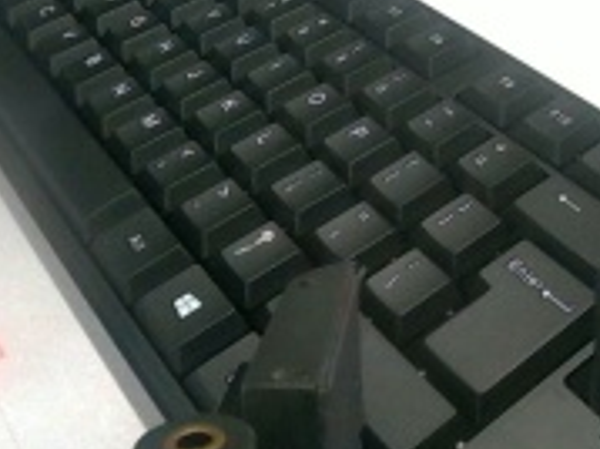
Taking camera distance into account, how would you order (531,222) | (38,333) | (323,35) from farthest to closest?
(323,35)
(38,333)
(531,222)

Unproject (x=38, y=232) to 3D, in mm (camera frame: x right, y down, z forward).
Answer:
(-69, 3, 209)

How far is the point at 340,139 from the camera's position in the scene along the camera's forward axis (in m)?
0.183

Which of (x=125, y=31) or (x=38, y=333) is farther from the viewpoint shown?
(x=125, y=31)

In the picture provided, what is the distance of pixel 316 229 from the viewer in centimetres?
16.3

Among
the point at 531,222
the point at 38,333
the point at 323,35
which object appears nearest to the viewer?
the point at 531,222

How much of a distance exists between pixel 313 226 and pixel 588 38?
12.9 cm

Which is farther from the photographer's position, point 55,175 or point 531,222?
point 55,175

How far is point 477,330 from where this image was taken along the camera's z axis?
0.138 metres

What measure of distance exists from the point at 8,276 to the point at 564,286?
0.459 feet

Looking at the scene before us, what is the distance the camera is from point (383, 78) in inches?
7.71

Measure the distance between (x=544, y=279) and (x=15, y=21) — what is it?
0.191m

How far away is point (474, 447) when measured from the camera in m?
0.126

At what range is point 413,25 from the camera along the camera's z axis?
214mm

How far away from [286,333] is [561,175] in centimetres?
10.3

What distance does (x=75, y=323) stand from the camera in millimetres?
185

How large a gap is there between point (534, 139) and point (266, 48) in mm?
83

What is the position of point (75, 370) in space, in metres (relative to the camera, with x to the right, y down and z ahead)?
(-0.051, 0.034, 0.175)

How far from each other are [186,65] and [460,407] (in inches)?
5.20

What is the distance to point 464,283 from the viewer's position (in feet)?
0.493

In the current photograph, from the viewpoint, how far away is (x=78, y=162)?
19.8cm

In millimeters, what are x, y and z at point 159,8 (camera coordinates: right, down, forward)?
(-43, -68, 245)

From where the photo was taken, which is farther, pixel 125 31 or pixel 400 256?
pixel 125 31
